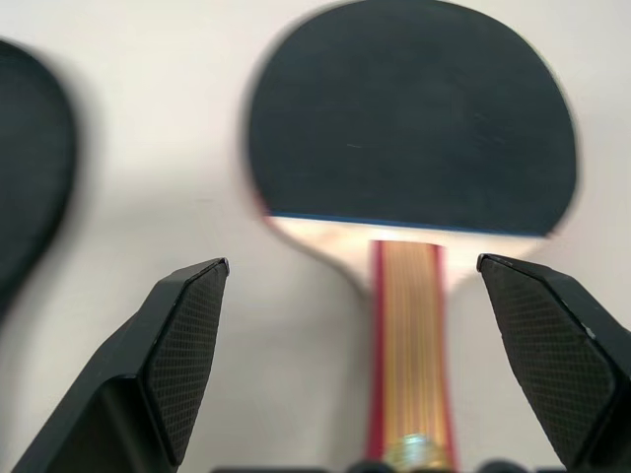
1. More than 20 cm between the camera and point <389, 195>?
Nope
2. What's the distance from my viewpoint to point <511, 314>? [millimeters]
90
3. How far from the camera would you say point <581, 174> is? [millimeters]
176
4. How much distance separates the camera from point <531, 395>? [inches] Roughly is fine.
3
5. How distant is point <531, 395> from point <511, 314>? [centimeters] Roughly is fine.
2
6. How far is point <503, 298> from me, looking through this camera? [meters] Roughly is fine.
0.09
